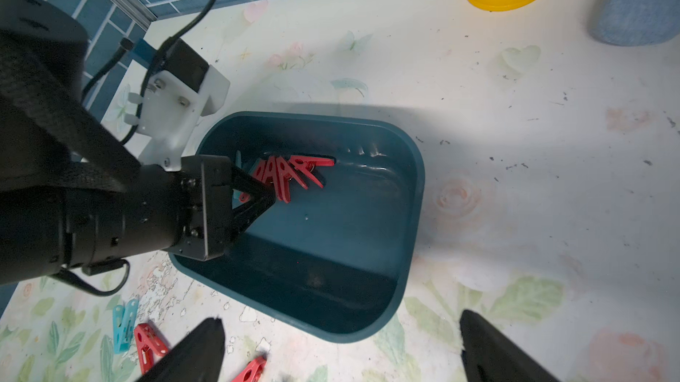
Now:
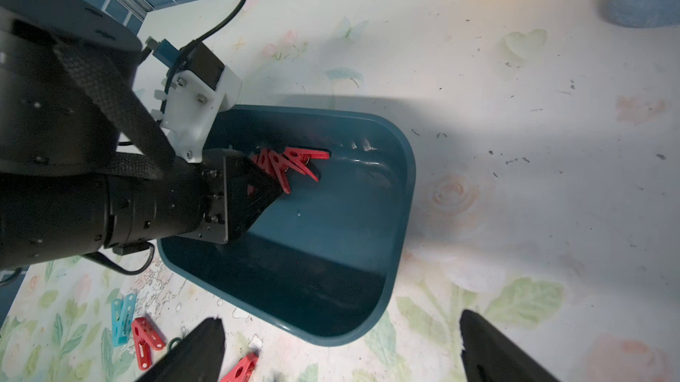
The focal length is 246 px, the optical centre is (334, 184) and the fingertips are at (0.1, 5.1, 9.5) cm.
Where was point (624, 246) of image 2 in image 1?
[619, 246]
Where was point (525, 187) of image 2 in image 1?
[524, 191]
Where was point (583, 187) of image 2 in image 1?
[579, 190]
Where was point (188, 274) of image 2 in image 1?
[199, 276]
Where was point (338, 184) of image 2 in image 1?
[345, 189]
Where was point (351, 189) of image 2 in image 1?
[358, 193]
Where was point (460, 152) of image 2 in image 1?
[463, 158]
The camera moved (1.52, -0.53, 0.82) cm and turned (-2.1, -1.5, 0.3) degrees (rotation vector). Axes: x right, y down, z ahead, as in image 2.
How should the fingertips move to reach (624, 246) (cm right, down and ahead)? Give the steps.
Match in image 1: (619, 246)
Lens distortion: small
Corrected for the turn = (619, 246) rotated by (2.1, 1.5, -0.3) degrees = (632, 237)
Shift in y = 237 − 246 = -9 px, too small to triangulate
Estimated depth ≈ 17.4 cm
Right of the camera ≈ 20.6 cm
Down from the camera ≈ 4.1 cm
From the fingertips = (right, down, depth) − fingertips = (20.6, 4.1, 17.4) − (0.1, 5.1, 9.5) = (20.5, -1.0, 7.9) cm
Would closing now pinch that exact spot? no
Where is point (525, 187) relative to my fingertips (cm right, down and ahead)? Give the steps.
Match in image 1: (524, 191)
Lens distortion: small
Corrected for the turn = (524, 191) rotated by (2.1, 1.5, -0.3) degrees = (534, 181)
Shift in x = 534 − 525 = 9 px, too small to triangulate
Estimated depth ≈ 20.6 cm
Right of the camera = (x − centre x) × depth ÷ focal length = (525 − 334) × 20.6 ÷ 246 = 16.0 cm
Down from the camera = (y − centre y) × depth ÷ focal length = (187 − 184) × 20.6 ÷ 246 = 0.3 cm
From the fingertips = (right, down, depth) − fingertips = (16.0, 0.3, 20.6) − (0.1, 5.1, 9.5) = (15.9, -4.8, 11.1) cm
Would closing now pinch that exact spot? no
